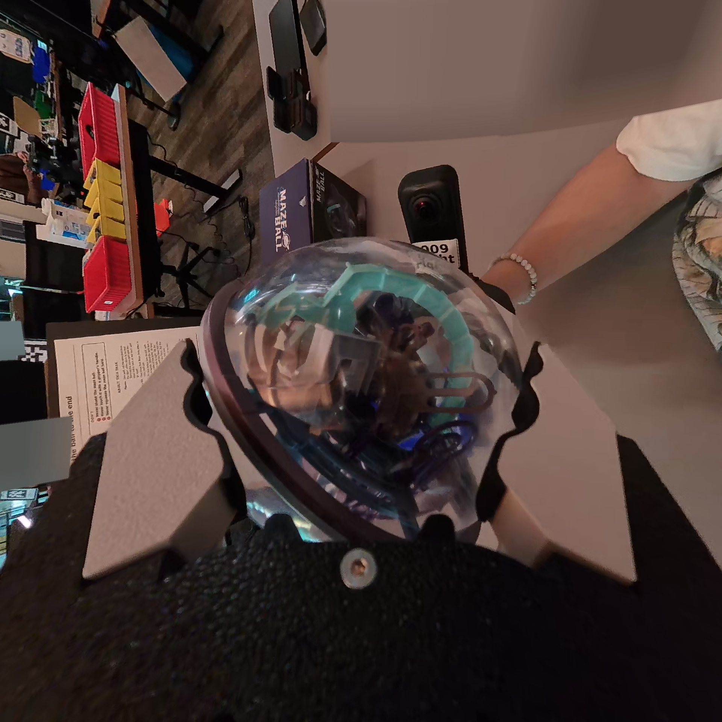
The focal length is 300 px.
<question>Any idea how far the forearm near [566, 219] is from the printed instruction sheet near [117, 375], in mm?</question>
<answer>643 mm</answer>
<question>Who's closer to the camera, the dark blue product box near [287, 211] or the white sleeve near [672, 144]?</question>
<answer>The white sleeve</answer>
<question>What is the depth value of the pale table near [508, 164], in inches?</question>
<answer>20 in</answer>
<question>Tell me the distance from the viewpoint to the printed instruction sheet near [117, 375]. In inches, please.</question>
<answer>19 in</answer>
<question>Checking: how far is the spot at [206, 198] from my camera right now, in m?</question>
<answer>2.63 m</answer>
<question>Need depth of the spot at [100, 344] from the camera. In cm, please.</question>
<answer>48 cm</answer>
